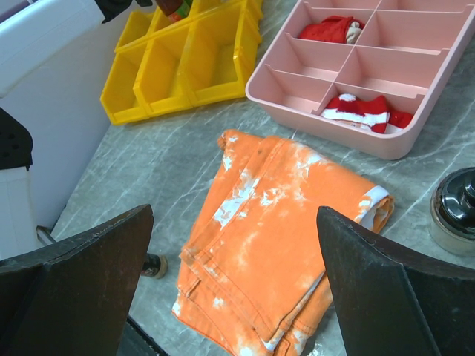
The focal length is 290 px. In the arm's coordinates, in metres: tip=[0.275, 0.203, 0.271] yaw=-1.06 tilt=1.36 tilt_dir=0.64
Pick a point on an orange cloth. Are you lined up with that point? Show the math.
Orange cloth: at (253, 285)
Spot straight below the gripper: (347, 274)
Gap right in the image ≈ -0.109 m
Gap up in the image ≈ -0.011 m
Image right, in the arm's axes = (cos(yaw), sin(yaw)) = (cos(-1.06), sin(-1.06)) = (0.489, -0.872)
Image up, in the arm's axes = (-sin(yaw), cos(yaw)) = (0.872, 0.489)
Move = gap right × image right + gap up × image up = -0.109 × (0.489, -0.872) + (-0.011) × (0.872, 0.489) = (-0.063, 0.090) m
New position = tip + move = (0.275, 0.203) + (-0.063, 0.090) = (0.212, 0.293) m
Distance to move = √((-0.063)² + 0.090²) = 0.110 m
Lined up (within 0.02 m)? 0.110 ≥ 0.02, so no
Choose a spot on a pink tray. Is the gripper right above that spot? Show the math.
Pink tray: at (403, 58)
Spot straight below the gripper: (347, 274)
Gap right in the image ≈ 0.116 m
Gap up in the image ≈ 0.241 m
Image right, in the arm's axes = (cos(yaw), sin(yaw)) = (cos(-1.06), sin(-1.06)) = (0.489, -0.872)
Image up, in the arm's axes = (-sin(yaw), cos(yaw)) = (0.872, 0.489)
Move = gap right × image right + gap up × image up = 0.116 × (0.489, -0.872) + 0.241 × (0.872, 0.489) = (0.267, 0.017) m
New position = tip + move = (0.275, 0.203) + (0.267, 0.017) = (0.542, 0.220) m
Distance to move = √(0.267² + 0.017²) = 0.268 m
Lined up (within 0.02 m)? 0.268 ≥ 0.02, so no
